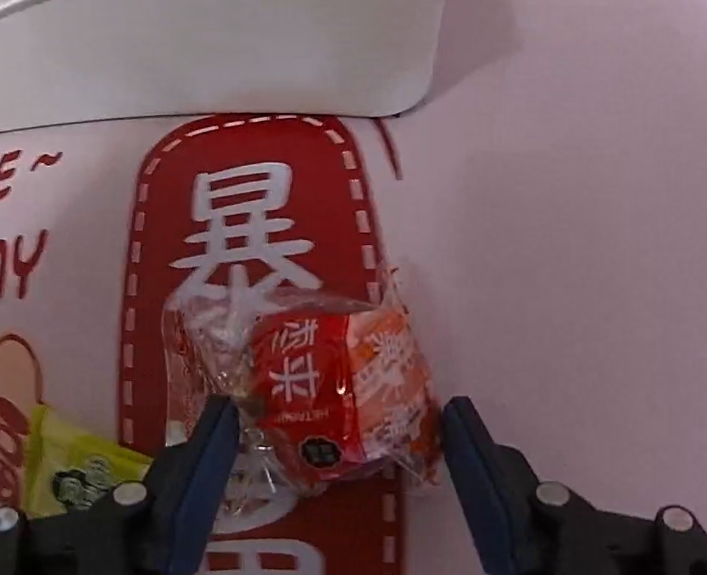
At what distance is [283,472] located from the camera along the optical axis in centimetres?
11.0

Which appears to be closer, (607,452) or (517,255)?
(607,452)

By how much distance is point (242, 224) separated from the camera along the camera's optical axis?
5.98 inches

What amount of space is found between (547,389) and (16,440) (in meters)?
0.190

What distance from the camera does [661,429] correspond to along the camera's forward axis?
0.384ft

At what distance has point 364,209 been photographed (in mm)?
150

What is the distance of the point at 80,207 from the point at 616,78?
0.242 m

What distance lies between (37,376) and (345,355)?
124mm

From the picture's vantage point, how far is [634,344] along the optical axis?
12.7 centimetres

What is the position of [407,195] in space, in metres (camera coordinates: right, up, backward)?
(0.018, 0.031, -0.151)

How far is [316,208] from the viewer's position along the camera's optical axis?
0.152 metres

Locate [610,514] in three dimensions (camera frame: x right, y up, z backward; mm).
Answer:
(51, -45, -70)

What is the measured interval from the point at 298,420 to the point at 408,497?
0.044 meters

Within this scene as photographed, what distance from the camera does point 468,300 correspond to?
137 millimetres

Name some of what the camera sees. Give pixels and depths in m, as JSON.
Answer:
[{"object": "green packet", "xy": [71, 466], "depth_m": 0.113}, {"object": "white basket", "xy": [190, 30], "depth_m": 0.119}, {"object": "pink printed table mat", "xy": [595, 222], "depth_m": 0.143}]

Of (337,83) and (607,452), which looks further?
(337,83)

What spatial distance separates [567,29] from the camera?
17.7 centimetres
